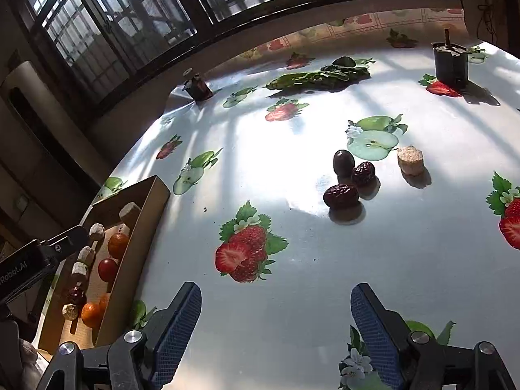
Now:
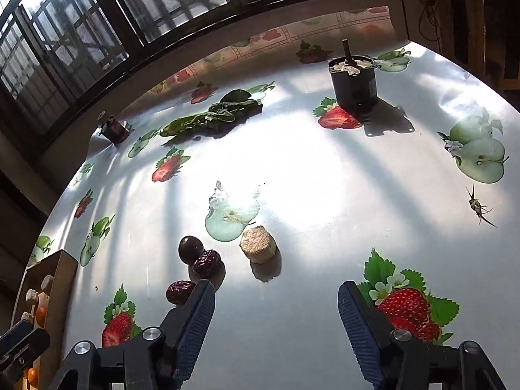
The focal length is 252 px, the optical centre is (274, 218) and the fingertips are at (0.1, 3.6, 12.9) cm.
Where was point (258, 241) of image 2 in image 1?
[413, 154]
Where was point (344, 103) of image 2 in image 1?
[444, 78]
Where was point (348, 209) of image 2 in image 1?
[469, 146]
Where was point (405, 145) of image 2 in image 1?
[496, 113]
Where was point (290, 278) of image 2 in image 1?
[441, 186]
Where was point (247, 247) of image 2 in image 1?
[406, 158]
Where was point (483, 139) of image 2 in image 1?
out of view
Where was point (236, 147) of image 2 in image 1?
[357, 99]
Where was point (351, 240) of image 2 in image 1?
[478, 165]
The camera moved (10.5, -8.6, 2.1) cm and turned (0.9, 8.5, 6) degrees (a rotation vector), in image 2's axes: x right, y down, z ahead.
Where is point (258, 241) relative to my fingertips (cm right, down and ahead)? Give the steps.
Match in image 1: (413, 154)
Lens distortion: too large to triangulate
Estimated depth ≈ 20.1 cm
Right of the camera = (x − centre x) × depth / focal length = (258 − 274) × 20.1 / 252 = -1.3 cm
Down from the camera = (y − centre y) × depth / focal length = (241 − 218) × 20.1 / 252 = 1.8 cm
Offset = (right, down, depth) − fingertips = (-1.3, 1.8, 20.1) − (0.1, 3.6, 12.9) = (-1.4, -1.8, 7.2) cm
Between the fingers? no
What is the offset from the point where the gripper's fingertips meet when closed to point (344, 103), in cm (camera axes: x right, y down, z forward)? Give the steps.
Match in image 1: (444, 78)
Lens distortion: too large to triangulate
Estimated depth ≈ 29.2 cm
Right of the camera ≈ 9.0 cm
Down from the camera ≈ -15.0 cm
Offset = (right, down, depth) − fingertips = (9.0, -15.0, 29.2) − (0.1, 3.6, 12.9) = (8.9, -18.6, 16.3) cm
Between the fingers? no
